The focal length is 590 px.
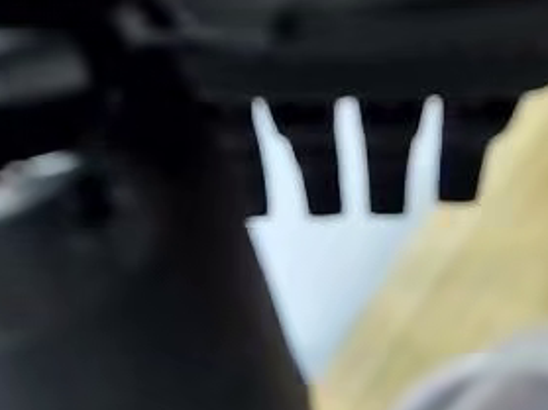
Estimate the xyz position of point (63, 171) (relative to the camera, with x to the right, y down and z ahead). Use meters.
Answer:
(-0.018, -0.003, 0.057)

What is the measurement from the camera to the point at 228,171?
0.07 meters

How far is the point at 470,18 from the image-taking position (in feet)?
0.17

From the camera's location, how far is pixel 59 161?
0.187 ft

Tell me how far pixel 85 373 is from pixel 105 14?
3.4 cm

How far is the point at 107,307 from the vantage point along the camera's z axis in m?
0.06

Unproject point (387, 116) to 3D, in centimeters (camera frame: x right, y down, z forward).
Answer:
(2.0, -1.6, 10.3)

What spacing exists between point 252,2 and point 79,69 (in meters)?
0.02

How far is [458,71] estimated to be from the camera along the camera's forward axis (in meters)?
0.06

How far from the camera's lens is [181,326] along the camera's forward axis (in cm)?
6.4

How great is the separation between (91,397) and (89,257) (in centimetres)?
1.5

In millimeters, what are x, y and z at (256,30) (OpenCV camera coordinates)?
(-1, -16, 56)

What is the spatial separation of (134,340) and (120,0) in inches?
1.25

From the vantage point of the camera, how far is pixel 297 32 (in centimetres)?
5.6

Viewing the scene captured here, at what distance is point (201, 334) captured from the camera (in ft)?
0.21

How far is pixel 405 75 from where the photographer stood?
0.06 meters
